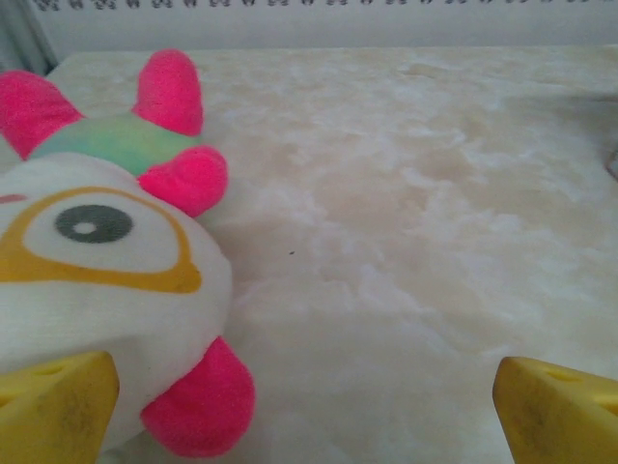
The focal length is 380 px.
State whether the plush toy seen at [108, 268] appears left or right of the gripper.
Answer:
Left.
0.048 m forward along the gripper axis — would that still leave it short of the plush toy seen at [108, 268]?
Answer:
No.
